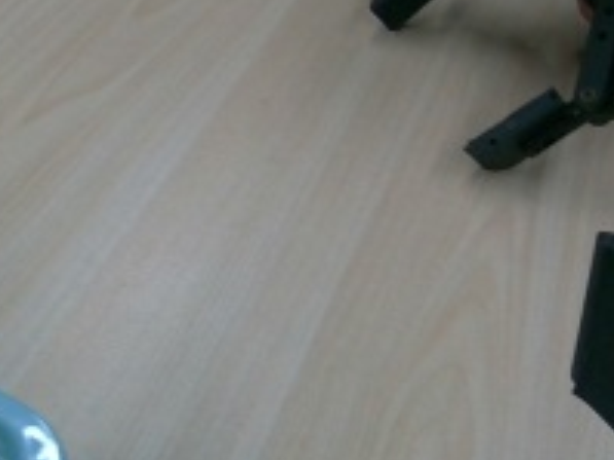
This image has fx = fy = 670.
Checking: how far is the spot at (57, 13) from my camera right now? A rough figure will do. Looks like 0.33 m.
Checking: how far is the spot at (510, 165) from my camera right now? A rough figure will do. Looks like 0.30 m.
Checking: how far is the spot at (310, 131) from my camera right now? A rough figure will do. Looks like 0.31 m.
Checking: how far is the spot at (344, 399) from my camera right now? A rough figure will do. Looks like 0.24 m.
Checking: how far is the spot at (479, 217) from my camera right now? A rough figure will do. Looks like 0.29 m.
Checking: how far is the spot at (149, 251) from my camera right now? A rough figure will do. Looks like 0.26 m.
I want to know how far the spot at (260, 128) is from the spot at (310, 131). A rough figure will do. ~0.02 m
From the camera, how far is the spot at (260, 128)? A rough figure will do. Somewhere near 0.31 m.
